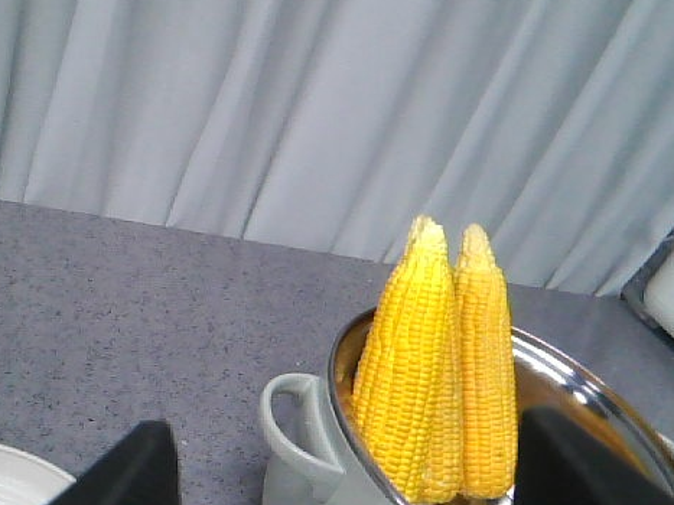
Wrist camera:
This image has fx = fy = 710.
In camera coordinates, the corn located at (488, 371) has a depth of 46.8 cm.
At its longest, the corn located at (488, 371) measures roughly 17.9 cm.
